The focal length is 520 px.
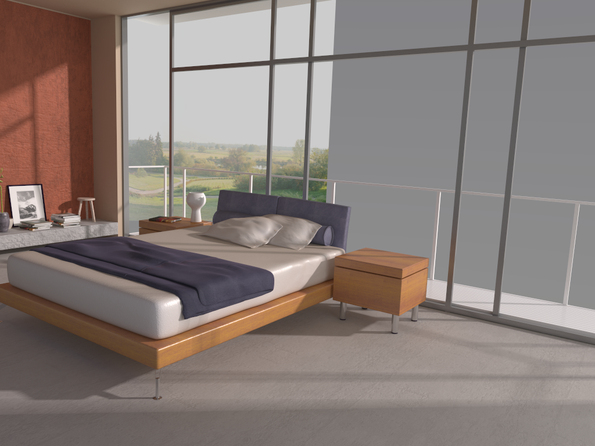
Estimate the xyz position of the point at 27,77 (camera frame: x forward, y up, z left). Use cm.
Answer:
(678, 192, 356)

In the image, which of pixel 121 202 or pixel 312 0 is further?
pixel 121 202

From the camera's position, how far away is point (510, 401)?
3160mm

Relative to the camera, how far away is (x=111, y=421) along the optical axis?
2761mm

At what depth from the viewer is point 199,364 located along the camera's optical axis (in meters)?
3.50

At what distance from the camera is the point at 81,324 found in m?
3.40

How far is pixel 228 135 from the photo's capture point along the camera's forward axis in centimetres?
2442

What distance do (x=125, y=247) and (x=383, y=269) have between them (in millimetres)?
2121

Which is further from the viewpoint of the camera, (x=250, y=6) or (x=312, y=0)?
(x=250, y=6)

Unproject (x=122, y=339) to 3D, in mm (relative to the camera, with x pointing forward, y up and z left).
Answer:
(3146, -711, 1070)

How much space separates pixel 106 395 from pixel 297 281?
1688 mm

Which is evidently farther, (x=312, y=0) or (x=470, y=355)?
(x=312, y=0)

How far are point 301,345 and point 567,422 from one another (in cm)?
181

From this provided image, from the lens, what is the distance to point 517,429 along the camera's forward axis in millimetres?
2845

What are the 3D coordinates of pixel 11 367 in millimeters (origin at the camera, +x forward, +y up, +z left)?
(3338, -939, 1850)

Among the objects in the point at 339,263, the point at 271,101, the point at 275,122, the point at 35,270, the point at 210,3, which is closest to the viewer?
the point at 35,270

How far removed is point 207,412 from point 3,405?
114 cm

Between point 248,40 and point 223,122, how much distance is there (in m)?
3.99

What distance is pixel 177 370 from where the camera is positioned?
339cm

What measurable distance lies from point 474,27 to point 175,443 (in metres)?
3.98

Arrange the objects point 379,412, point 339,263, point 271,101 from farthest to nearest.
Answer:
point 271,101 > point 339,263 > point 379,412

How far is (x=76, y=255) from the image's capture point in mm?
3999

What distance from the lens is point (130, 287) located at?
3263mm
